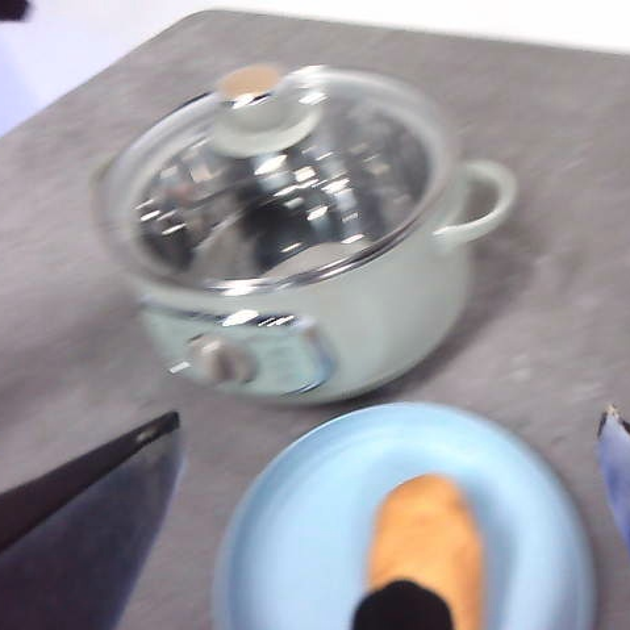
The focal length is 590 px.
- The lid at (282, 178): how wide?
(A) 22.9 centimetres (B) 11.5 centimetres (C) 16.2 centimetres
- A
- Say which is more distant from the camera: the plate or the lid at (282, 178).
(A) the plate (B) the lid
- B
